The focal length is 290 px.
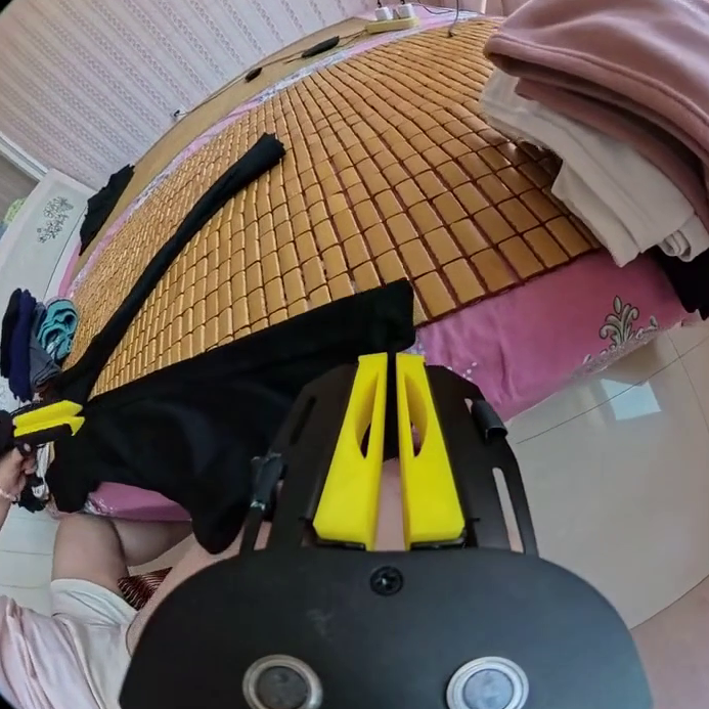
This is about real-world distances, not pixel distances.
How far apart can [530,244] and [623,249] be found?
0.239ft

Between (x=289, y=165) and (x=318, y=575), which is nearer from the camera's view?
(x=318, y=575)

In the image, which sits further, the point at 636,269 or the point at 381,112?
the point at 381,112

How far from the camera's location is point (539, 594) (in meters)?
0.035

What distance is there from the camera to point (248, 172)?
1.283 ft

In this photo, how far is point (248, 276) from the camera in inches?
12.24

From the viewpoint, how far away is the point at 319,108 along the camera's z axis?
0.413 m

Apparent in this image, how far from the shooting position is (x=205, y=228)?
0.405 metres

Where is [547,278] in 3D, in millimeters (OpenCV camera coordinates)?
(141, -57, 177)

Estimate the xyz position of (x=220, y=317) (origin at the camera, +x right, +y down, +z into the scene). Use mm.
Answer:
(-153, -42, 311)

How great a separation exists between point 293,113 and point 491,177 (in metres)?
0.472

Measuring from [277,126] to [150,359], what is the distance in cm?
47.9

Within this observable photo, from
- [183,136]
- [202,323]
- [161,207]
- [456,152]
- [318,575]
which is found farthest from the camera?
[183,136]

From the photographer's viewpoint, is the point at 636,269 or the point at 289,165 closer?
the point at 636,269

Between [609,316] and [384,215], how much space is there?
215mm

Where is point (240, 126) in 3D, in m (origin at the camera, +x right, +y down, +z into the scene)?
(-0.301, -0.565, 0.566)

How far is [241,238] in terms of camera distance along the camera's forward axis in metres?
0.344

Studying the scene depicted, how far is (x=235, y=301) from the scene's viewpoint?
0.308 m

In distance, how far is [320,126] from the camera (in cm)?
38.1

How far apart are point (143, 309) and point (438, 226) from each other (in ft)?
1.572

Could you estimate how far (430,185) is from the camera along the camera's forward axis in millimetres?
245

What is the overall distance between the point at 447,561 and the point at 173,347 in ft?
1.286

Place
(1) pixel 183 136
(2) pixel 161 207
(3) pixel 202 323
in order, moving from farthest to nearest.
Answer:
1. (1) pixel 183 136
2. (2) pixel 161 207
3. (3) pixel 202 323
